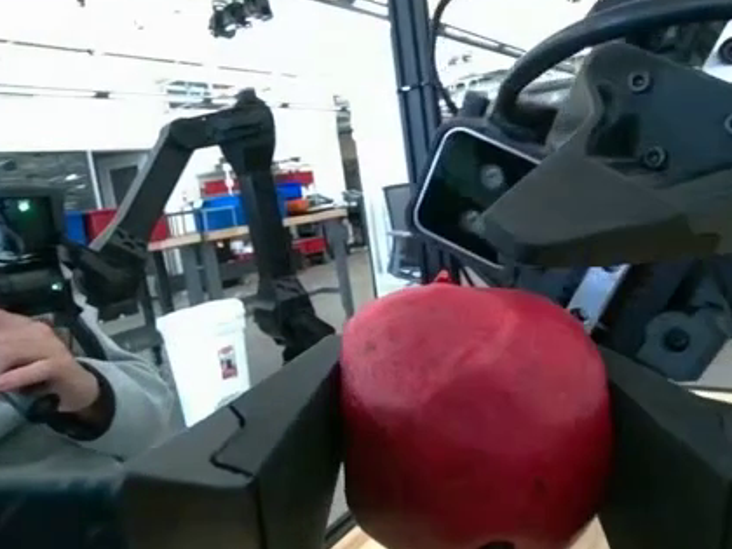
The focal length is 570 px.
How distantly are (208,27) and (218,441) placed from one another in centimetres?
459.8

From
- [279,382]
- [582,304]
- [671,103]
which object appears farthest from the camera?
[582,304]

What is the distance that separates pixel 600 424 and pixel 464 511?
0.023m

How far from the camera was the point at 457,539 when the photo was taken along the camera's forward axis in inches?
3.12

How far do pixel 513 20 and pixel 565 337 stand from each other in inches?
183.32

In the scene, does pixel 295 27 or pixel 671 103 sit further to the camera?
pixel 295 27

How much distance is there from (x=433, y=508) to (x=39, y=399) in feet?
1.576

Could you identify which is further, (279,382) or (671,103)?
(671,103)

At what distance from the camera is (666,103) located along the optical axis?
0.127m

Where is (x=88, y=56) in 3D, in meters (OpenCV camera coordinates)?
(-1.909, -1.504, 4.010)

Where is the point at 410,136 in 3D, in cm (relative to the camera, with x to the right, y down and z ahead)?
(4.5, -13.8, 56.6)

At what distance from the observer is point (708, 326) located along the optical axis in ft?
0.512

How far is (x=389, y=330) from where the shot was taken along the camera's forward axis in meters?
0.090

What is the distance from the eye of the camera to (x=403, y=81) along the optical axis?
1.836ft

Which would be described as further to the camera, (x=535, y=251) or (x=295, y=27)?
(x=295, y=27)

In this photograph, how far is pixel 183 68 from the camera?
4.276 meters

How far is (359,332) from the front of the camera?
93 mm

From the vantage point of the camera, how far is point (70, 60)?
155.95 inches

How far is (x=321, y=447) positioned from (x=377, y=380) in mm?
13

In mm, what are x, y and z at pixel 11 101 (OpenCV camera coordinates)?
(-2317, -1133, 3847)

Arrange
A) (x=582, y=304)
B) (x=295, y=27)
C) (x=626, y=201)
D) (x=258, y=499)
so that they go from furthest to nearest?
1. (x=295, y=27)
2. (x=582, y=304)
3. (x=626, y=201)
4. (x=258, y=499)

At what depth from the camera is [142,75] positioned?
4170 millimetres
